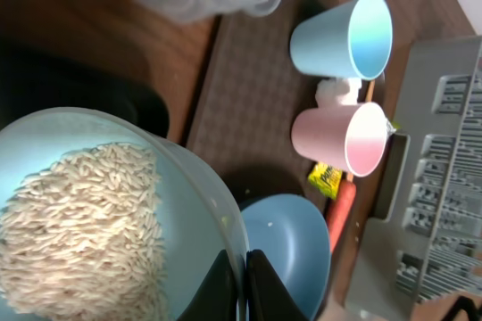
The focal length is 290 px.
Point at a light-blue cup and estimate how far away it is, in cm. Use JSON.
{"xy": [341, 41], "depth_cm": 25.8}
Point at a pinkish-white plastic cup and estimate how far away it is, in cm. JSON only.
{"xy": [337, 134], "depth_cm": 28.1}
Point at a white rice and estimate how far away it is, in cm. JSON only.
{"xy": [75, 267], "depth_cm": 11.7}
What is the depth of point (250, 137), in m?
0.311
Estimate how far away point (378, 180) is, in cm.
50.0
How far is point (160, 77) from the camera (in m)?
0.245
